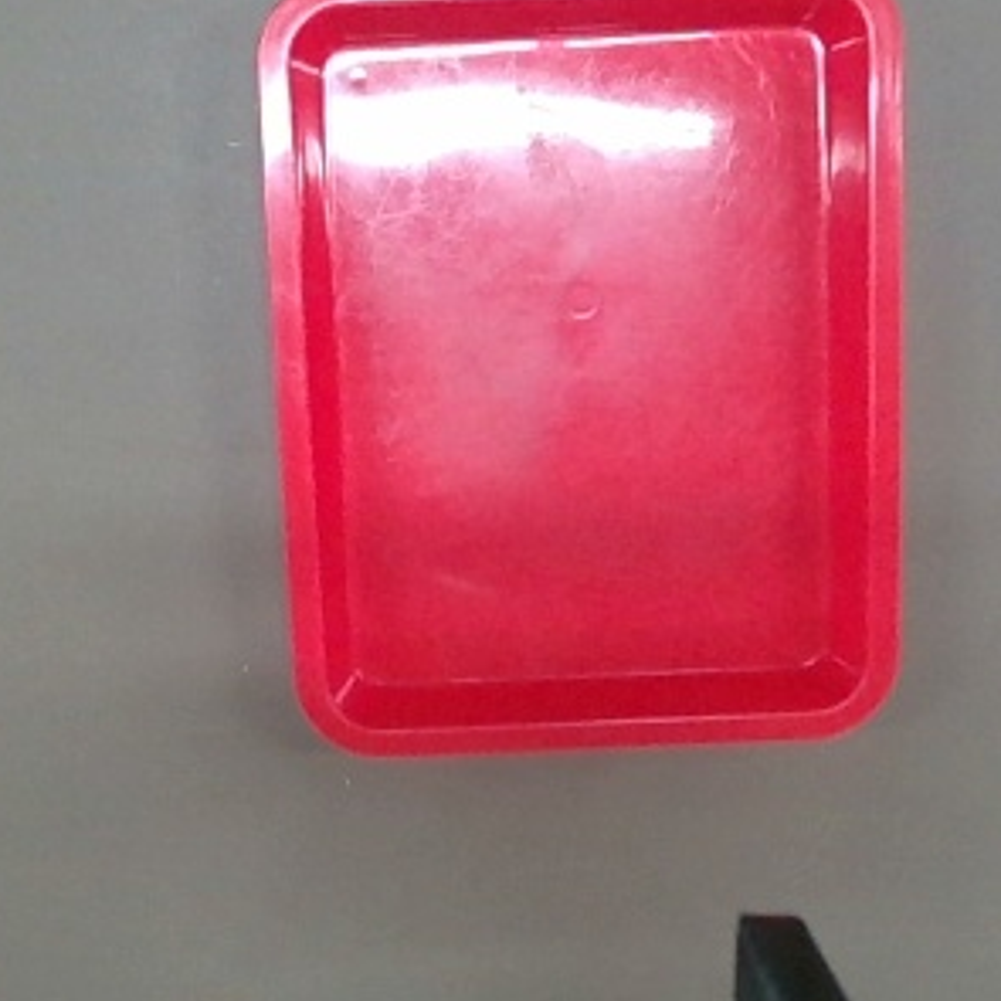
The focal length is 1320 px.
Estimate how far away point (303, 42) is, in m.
0.541
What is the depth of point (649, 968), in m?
0.626
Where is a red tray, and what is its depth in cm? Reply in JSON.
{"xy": [588, 201], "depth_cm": 57.3}
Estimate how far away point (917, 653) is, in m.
0.603
